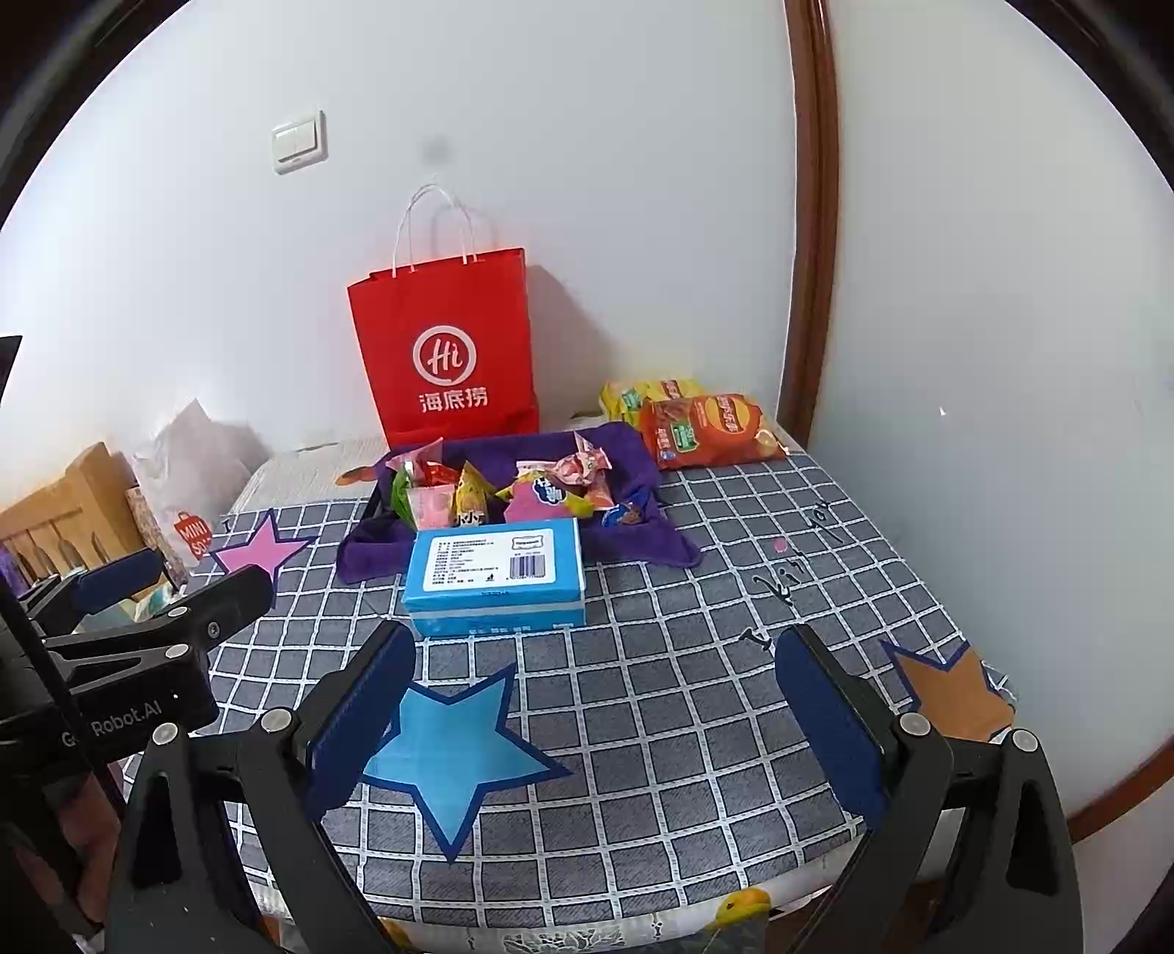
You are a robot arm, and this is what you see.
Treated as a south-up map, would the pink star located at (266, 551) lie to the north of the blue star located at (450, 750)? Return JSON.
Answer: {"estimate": "no"}
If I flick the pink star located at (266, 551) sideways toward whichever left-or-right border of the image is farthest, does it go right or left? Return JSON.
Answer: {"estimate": "right"}
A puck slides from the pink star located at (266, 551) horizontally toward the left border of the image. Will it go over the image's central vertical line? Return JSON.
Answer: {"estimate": "no"}
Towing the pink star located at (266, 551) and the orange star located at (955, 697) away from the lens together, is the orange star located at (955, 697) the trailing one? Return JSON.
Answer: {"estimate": "yes"}
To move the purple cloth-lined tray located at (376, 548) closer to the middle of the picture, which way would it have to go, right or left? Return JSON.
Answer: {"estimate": "right"}
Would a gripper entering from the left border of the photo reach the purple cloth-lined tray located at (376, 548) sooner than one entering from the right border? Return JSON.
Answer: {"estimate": "yes"}
